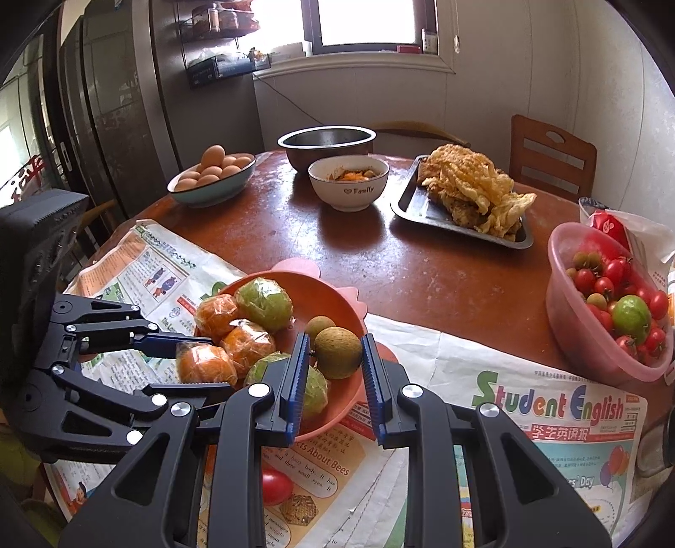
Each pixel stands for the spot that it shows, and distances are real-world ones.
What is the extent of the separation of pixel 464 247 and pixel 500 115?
98.6 cm

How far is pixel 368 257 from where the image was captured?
290mm

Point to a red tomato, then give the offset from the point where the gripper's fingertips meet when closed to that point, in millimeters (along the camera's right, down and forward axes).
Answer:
[276,484], offset (-35, 86, -15)

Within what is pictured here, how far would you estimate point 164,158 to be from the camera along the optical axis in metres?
0.659

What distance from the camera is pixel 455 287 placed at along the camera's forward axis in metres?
0.248

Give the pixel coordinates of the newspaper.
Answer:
[548,413]

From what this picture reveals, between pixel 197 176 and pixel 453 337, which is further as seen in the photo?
pixel 197 176

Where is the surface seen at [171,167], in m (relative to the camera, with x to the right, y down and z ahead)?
(-0.557, -0.380, 0.700)

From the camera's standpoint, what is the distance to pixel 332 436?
0.156 meters

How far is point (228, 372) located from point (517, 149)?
1057 mm

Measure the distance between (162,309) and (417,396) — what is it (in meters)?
0.281

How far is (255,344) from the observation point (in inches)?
6.88

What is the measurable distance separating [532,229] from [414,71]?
35.90 inches

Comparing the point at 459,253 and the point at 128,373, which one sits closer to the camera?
the point at 128,373

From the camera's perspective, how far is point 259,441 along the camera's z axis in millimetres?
66

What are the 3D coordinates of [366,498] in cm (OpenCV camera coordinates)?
(2.1, 14.2, 12.1)

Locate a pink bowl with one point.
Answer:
[591,358]

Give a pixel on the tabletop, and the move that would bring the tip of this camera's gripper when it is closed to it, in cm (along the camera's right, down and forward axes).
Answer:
(295, 235), offset (-5.2, -9.2, 20.1)

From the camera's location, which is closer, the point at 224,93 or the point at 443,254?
the point at 443,254

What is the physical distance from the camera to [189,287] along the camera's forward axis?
26.6 centimetres

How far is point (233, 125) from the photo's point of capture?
913 mm
